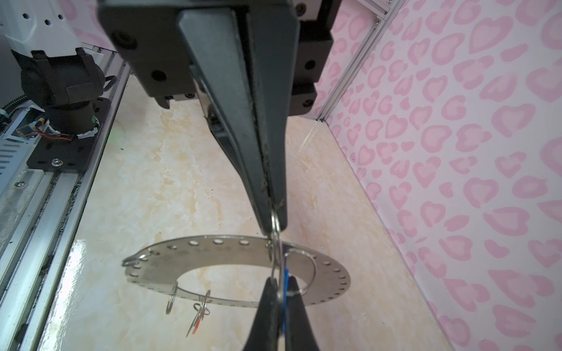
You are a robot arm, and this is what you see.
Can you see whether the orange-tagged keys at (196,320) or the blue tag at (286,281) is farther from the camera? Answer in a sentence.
In terms of distance to the camera, between the orange-tagged keys at (196,320) and the blue tag at (286,281) the larger belongs to the orange-tagged keys.

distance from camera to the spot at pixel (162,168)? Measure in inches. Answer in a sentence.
The z-distance from the camera to the spot at pixel (162,168) is 16.4 in.

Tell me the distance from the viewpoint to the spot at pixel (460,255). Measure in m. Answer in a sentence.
In this image, the depth of the spot at pixel (460,255) is roughly 0.472 m.

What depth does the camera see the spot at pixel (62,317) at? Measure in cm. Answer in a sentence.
The z-distance from the camera to the spot at pixel (62,317) is 24.2 cm.

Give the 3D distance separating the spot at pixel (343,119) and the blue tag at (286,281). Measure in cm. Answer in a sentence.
A straight line from the spot at pixel (343,119) to the blue tag at (286,281) would be 82.9 cm long.

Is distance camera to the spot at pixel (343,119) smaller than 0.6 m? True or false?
false

